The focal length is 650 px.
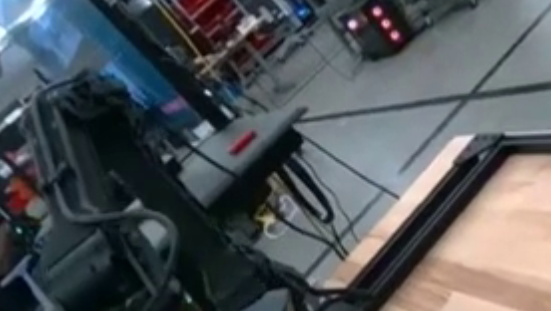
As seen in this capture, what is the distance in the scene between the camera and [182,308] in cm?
53.3

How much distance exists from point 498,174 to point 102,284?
544 millimetres

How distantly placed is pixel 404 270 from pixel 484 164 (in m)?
0.190

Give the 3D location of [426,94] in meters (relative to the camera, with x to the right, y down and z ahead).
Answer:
(0.967, -0.389, 4.107)

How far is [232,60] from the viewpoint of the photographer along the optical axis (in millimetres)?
5719

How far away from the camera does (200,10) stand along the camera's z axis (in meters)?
5.587

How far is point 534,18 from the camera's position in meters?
3.834

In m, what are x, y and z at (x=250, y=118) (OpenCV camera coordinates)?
(-0.049, -0.082, 1.556)

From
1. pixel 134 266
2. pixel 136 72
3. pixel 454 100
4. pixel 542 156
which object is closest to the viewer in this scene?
pixel 134 266

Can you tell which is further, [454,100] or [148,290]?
[454,100]

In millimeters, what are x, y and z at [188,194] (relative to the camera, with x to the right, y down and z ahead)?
(-91, 44, 742)

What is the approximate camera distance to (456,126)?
338.7 cm

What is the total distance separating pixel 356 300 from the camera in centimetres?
80.7

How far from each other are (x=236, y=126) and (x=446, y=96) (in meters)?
2.498

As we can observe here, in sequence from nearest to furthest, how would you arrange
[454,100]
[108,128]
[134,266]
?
1. [134,266]
2. [108,128]
3. [454,100]

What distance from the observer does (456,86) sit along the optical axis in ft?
12.573

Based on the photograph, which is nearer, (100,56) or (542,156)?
(542,156)

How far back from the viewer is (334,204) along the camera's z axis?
1837 mm

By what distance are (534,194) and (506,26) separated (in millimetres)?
3603

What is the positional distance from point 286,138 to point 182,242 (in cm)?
62.7

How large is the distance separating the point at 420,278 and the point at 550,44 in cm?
297.6

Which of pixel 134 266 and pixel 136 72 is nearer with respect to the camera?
pixel 134 266

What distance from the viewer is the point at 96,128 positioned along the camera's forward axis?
682 millimetres
